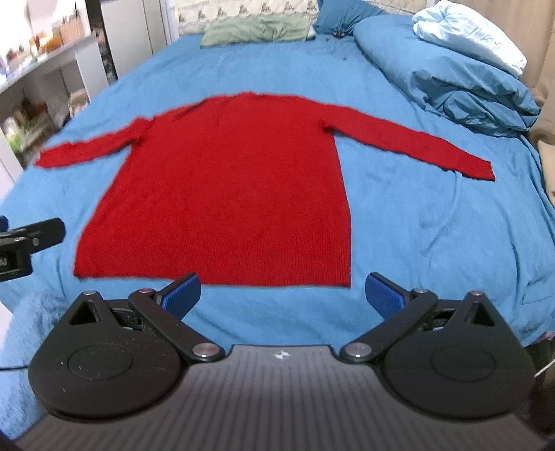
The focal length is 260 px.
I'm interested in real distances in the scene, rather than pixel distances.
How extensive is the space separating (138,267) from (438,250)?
1.496 ft

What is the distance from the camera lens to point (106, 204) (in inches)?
16.77

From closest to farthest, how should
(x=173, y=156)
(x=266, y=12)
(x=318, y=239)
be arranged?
(x=318, y=239) → (x=173, y=156) → (x=266, y=12)

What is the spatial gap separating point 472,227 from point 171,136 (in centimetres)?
67.6

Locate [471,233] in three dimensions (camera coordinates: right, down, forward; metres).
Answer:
(0.321, 0.014, 0.353)

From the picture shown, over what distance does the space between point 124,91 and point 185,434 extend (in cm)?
120.7

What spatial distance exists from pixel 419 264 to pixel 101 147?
0.763 metres

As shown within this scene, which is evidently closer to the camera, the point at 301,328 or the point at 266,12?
the point at 301,328

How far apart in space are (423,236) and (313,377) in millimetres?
377

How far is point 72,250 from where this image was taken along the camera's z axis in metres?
0.358

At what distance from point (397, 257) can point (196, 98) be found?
2.399 feet

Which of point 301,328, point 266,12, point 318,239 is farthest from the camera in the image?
point 266,12

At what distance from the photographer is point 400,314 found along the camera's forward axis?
0.249ft

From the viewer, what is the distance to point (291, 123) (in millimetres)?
580

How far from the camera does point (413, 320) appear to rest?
0.238 ft

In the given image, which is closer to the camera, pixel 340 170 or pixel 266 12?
pixel 340 170

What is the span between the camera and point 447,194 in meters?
0.411

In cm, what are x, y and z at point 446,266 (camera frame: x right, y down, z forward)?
(24.5, 6.1, 32.5)

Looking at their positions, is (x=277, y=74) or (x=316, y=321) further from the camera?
(x=277, y=74)

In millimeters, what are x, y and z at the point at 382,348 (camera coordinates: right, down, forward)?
(27, 33, 60)

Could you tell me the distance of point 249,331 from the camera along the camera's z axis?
0.288 meters

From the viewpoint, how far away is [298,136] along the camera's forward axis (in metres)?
0.542

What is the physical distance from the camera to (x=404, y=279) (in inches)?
12.68
